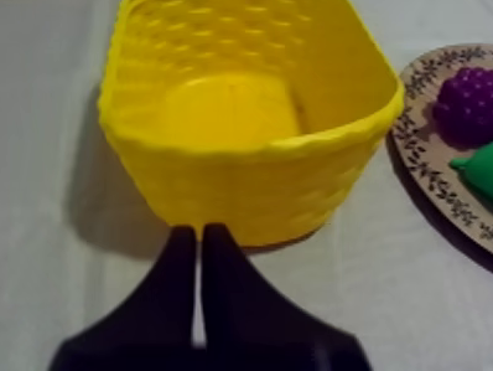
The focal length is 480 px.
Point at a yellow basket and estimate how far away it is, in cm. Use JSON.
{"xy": [250, 99], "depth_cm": 45.4}
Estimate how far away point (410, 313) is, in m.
0.284
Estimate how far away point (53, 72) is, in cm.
51.4
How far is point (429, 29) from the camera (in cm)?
53.9
